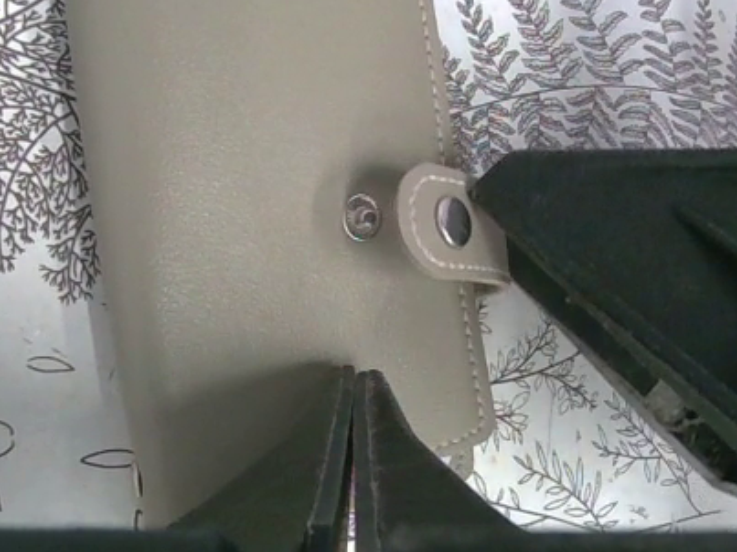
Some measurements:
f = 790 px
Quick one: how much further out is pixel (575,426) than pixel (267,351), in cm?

6.0 centimetres.

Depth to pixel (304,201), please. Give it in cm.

14.8 centimetres.

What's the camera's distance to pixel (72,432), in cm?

13.5 centimetres.

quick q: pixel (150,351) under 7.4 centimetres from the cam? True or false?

False.

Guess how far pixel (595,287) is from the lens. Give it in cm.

13.9 centimetres.

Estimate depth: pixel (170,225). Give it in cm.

13.5 centimetres.

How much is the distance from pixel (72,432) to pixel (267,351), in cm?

3.6 centimetres.

